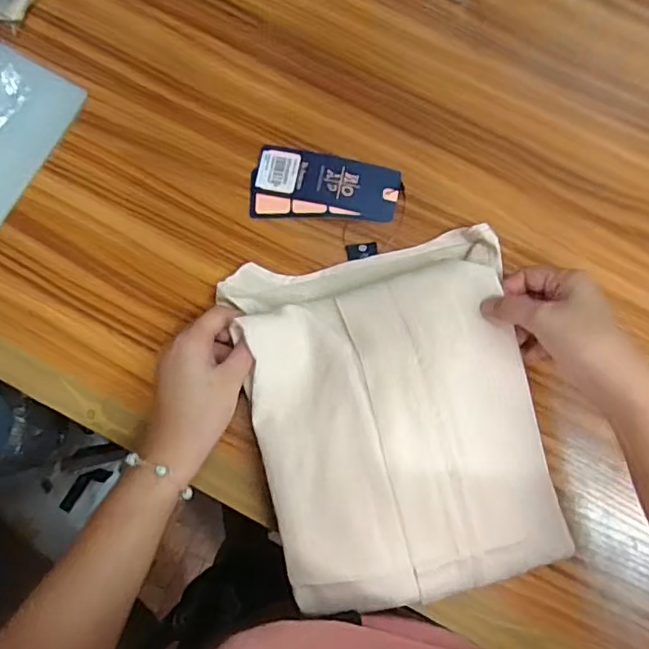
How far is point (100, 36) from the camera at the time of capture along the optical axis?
51.9 cm

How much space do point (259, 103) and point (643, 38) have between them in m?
0.35

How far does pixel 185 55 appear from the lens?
52.1 centimetres

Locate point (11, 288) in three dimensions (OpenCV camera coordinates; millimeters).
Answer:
(-254, -29, 482)

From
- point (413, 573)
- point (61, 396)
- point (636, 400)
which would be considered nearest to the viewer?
point (636, 400)

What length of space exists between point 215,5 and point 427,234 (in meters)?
0.28

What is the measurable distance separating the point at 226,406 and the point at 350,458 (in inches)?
3.78

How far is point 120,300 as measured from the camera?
0.49 m

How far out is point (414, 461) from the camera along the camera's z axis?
1.397ft

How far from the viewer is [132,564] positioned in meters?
0.36

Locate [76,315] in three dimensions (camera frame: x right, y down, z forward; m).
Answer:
(-0.201, -0.008, 0.483)

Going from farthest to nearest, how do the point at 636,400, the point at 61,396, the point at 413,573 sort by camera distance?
1. the point at 61,396
2. the point at 413,573
3. the point at 636,400

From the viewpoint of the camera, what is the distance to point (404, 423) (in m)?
0.43

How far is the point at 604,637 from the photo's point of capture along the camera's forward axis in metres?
0.45

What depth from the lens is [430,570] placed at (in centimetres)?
41.8

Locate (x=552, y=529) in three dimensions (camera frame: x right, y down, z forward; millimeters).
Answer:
(165, 149, 433)

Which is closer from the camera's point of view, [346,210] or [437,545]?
[437,545]

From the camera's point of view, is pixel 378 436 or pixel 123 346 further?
pixel 123 346

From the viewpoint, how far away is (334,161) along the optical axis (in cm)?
49.9

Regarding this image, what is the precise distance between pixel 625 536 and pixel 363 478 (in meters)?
0.21

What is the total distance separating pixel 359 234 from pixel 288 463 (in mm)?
193

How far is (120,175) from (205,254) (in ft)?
0.33

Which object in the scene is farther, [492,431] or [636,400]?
[492,431]
